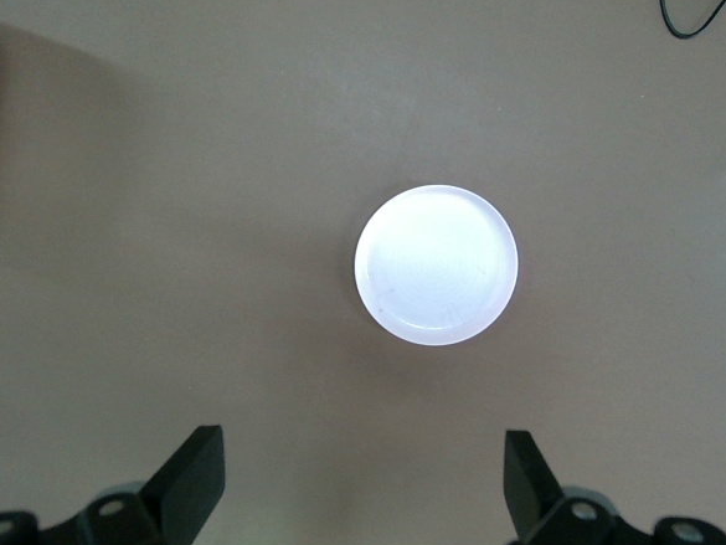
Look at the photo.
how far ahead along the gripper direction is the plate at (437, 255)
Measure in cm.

~39.9 centimetres.

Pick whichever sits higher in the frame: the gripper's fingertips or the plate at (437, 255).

The plate at (437, 255).

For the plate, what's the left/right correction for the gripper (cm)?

5.8 centimetres to the right.

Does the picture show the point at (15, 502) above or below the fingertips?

Below.

